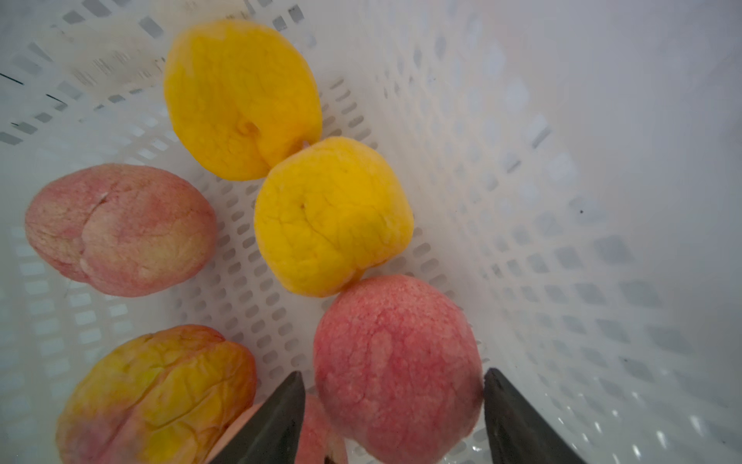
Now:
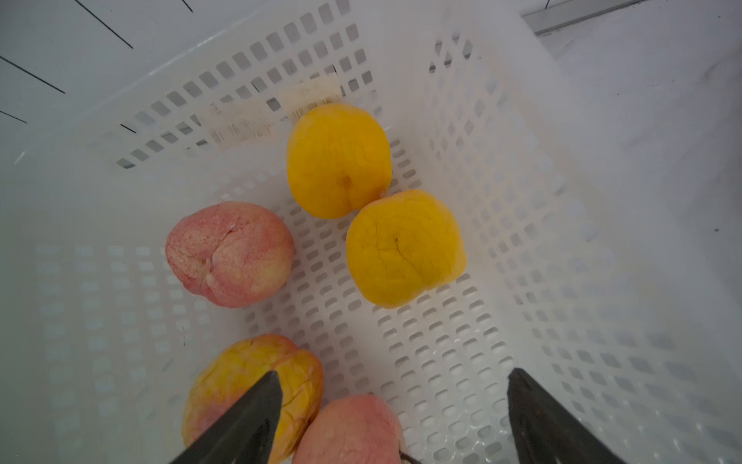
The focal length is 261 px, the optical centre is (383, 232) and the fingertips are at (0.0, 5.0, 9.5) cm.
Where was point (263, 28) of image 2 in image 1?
out of view
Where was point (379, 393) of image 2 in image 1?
[318, 390]
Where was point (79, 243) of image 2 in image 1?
out of view
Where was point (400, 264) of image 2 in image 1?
[310, 238]
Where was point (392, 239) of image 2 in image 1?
[297, 206]
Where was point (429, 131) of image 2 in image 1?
[376, 64]
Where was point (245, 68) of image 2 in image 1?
out of view
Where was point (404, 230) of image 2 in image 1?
[311, 192]
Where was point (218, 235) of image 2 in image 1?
[83, 207]
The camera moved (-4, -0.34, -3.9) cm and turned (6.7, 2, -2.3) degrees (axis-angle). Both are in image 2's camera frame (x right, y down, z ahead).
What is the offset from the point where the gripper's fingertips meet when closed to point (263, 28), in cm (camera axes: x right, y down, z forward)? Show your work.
Match in image 1: out of view, so can't triangulate
Depth ≈ 13.9 cm
Right of the camera ≈ -6.4 cm
Down from the camera ≈ -10.2 cm
From the fingertips = (right, down, depth) − fingertips = (-6.4, -10.2, 13.9) − (0.0, 5.0, 9.5) = (-6.4, -15.2, 4.4) cm
Would closing now pinch that exact spot? no
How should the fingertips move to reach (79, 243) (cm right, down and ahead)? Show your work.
Match in image 1: out of view, so can't triangulate
Depth ≈ 14.6 cm
Right of the camera = (x − centre x) × depth / focal length = (79 − 383) × 14.6 / 261 = -17.0 cm
Down from the camera = (y − centre y) × depth / focal length = (243 − 232) × 14.6 / 261 = 0.6 cm
From the fingertips = (right, down, depth) − fingertips = (-17.0, 0.6, 14.6) − (0.0, 5.0, 9.5) = (-17.0, -4.4, 5.1) cm
Would closing now pinch that exact spot? no
